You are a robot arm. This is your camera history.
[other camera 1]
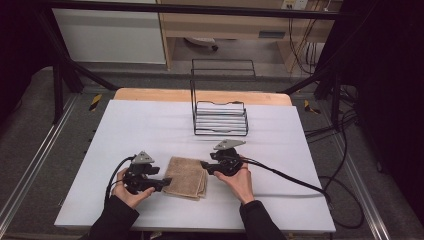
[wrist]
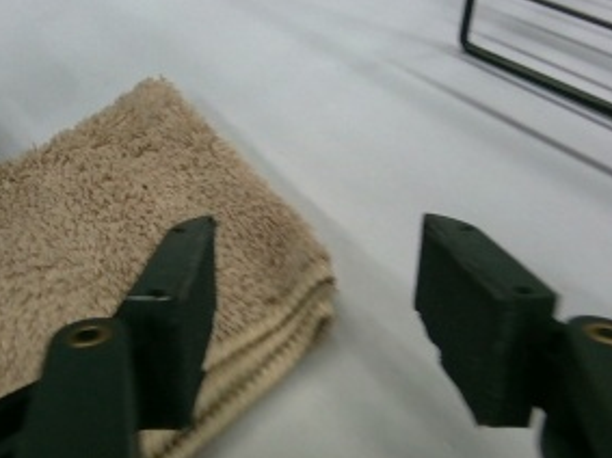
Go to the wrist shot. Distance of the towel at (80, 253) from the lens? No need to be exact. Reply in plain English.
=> 15 cm or so.
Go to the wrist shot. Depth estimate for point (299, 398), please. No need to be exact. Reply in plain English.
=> It's roughly 14 cm from the lens.
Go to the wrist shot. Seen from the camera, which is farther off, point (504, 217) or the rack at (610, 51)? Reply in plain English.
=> The rack at (610, 51) is farther.
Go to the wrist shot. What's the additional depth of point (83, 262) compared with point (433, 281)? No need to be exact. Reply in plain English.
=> 6 cm more distance.
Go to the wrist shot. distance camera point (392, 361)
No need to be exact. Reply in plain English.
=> The camera is 14 cm from point (392, 361).
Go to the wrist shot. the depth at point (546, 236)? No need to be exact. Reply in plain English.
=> 16 cm, roughly.
